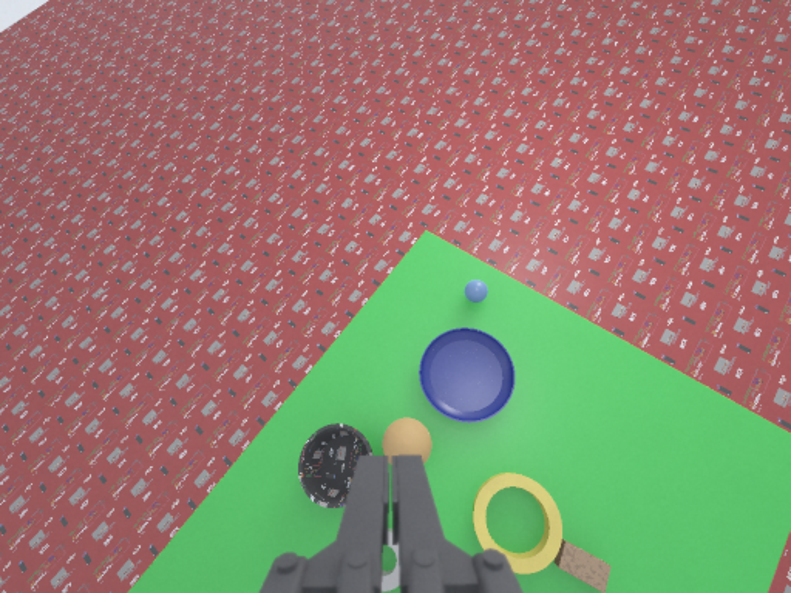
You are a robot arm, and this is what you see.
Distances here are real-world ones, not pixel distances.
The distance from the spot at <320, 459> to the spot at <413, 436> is 0.16 m.
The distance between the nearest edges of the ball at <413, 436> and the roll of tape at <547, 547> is 0.08 m.
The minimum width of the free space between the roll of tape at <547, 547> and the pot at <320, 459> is 0.14 m.
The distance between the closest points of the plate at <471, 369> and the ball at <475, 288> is 0.04 m.
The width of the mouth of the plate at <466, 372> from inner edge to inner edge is 0.13 m.
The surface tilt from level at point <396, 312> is 0°.
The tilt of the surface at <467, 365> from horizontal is 0°.
